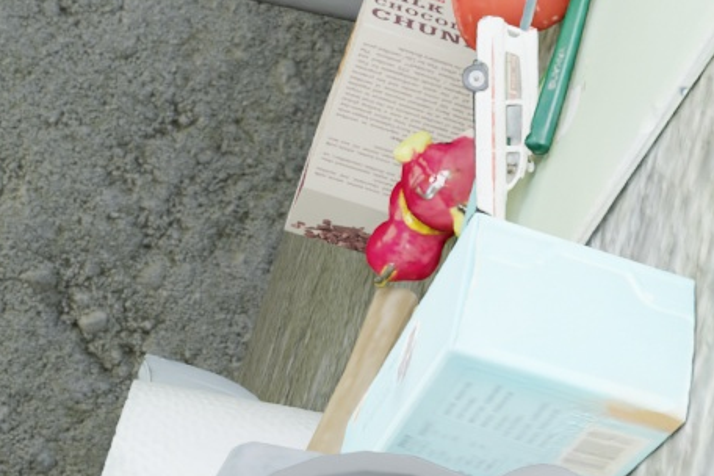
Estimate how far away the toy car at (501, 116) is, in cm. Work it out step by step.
Endpoints: (504, 20), (494, 217)
True span ~ 9.2 cm
Span in the image = sqrt((504 - 494)**2 + (217 - 20)**2) = 197 px
Focal length ~ 1440 px
Distance = focal length * true span / span in the image = 1440 * 9.2 / 197 = 67.2 cm
